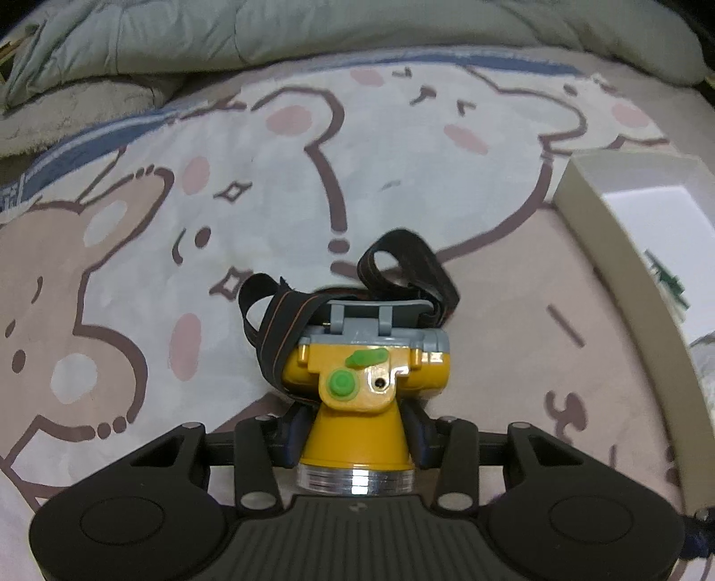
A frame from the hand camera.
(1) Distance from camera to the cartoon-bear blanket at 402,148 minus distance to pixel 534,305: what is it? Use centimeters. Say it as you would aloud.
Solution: Six centimetres.
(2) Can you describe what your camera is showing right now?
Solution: My black gripper is positioned around a yellow headlamp with a dark strap, which lies on a blanket printed with cartoon animals, with an open box off to the right.
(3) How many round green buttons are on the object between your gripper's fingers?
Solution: One
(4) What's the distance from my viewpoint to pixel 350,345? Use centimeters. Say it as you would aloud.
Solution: Twelve centimetres.
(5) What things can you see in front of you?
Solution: I can see a yellow headlamp with a dark strap, a cartoon-print blanket, an open white-lined box, some grey-green bedding and my black gripper.
